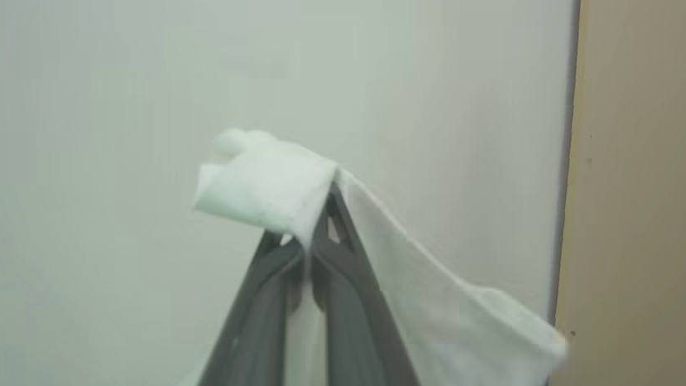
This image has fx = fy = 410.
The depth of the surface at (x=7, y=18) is 0.295 m.
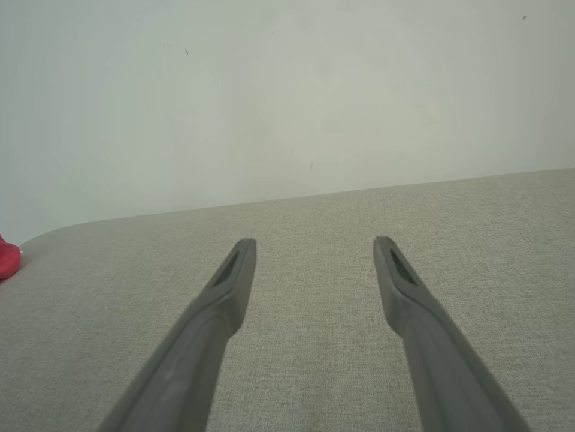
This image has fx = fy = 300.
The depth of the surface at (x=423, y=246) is 0.270 m.
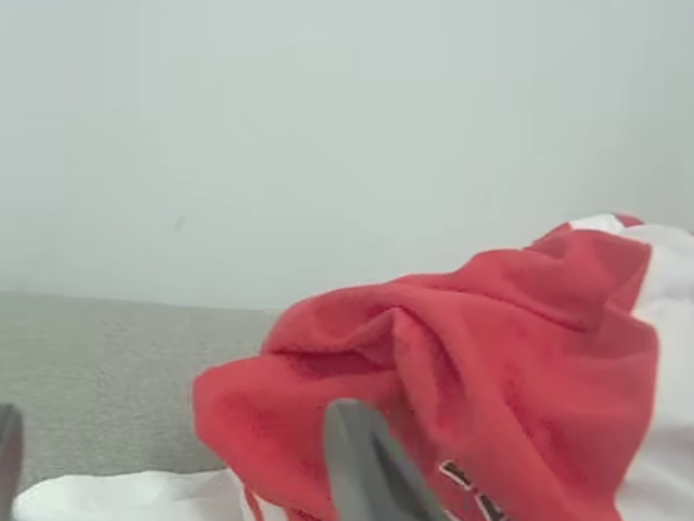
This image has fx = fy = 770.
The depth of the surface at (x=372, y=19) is 0.626 m.
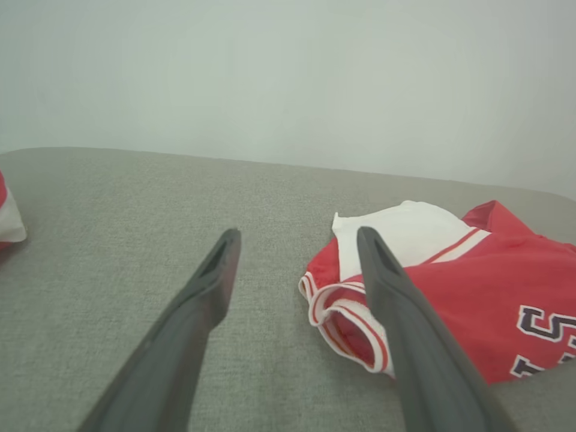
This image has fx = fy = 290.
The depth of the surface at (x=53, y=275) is 0.212 m.
